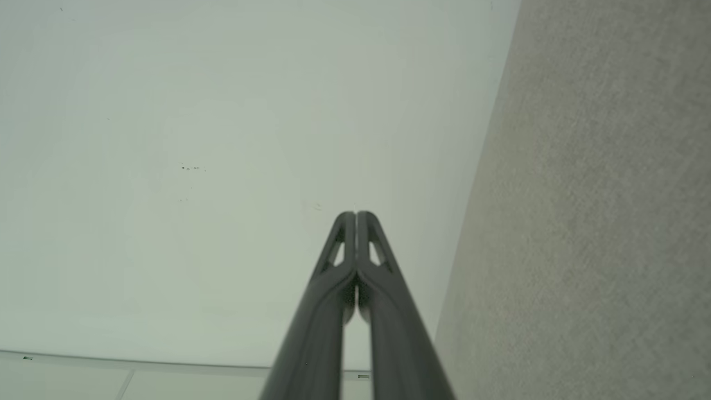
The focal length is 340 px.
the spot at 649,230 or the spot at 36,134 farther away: the spot at 36,134
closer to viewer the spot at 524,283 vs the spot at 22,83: the spot at 524,283
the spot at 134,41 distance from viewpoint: 53.0 cm
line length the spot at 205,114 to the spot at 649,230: 62.2 cm
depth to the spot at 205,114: 59.7 cm
